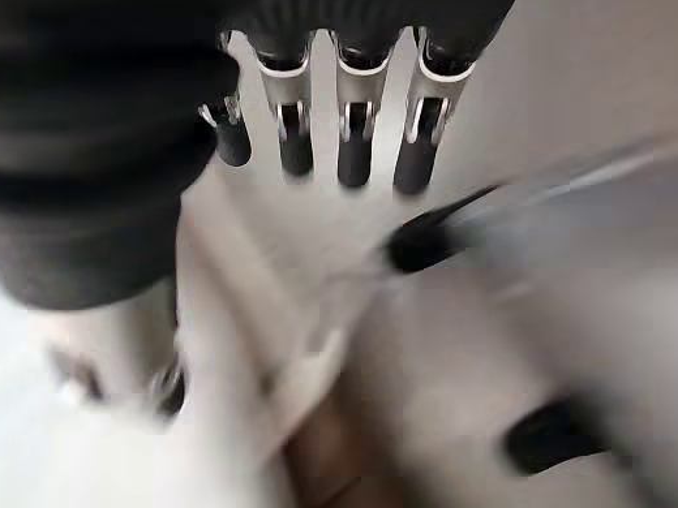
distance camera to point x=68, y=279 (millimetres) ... 158
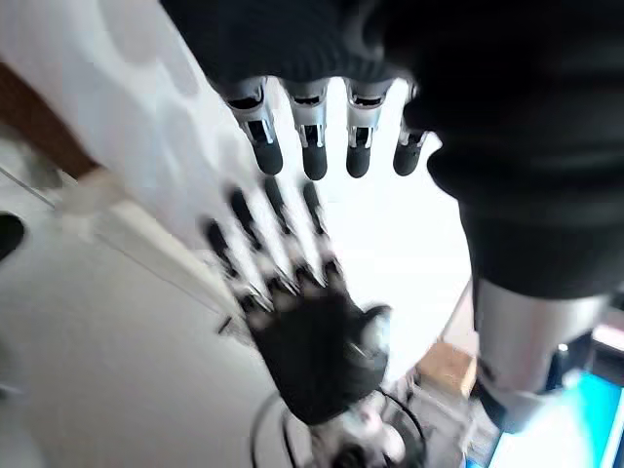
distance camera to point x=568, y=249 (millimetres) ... 96
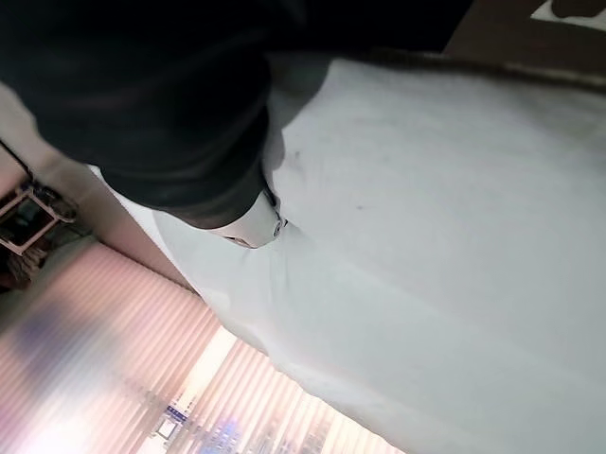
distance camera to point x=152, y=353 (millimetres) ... 1595
